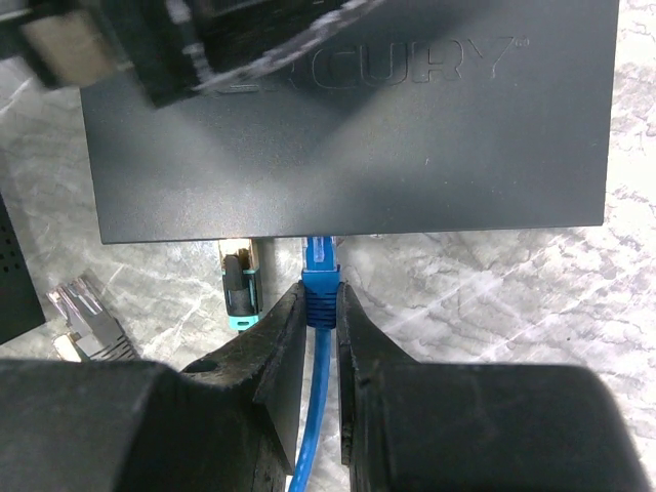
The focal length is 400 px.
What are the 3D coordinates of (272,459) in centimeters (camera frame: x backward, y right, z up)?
(-7.8, -1.2, -4.2)

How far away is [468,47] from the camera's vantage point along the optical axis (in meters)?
0.113

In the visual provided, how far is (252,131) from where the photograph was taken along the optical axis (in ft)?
0.397

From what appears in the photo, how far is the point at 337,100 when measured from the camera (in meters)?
0.118

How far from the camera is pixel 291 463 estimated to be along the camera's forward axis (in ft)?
0.340

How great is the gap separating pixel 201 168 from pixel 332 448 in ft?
0.407

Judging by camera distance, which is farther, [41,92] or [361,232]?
[41,92]

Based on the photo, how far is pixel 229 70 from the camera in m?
0.063

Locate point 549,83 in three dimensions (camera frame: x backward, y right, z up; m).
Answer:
(-0.114, 0.061, 0.046)

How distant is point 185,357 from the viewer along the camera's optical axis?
6.45 inches

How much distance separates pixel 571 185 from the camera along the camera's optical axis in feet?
0.395

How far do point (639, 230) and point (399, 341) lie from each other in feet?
0.318

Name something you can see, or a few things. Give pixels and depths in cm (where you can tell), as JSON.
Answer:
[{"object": "teal-booted plug", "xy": [241, 289], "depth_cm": 14.5}, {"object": "blue cable", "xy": [315, 400]}, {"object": "marble bench", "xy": [492, 297], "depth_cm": 15.3}, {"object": "blue plug", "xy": [320, 269], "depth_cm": 14.1}, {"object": "loose metal-shelled plug", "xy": [84, 313], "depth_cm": 15.8}, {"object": "black switch", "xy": [359, 133], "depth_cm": 12.0}]

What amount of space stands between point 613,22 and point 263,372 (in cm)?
12.9

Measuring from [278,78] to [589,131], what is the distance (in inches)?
3.64

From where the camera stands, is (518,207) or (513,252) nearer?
(518,207)

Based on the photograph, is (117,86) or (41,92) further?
(41,92)

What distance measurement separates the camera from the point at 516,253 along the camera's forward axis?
14.9 cm
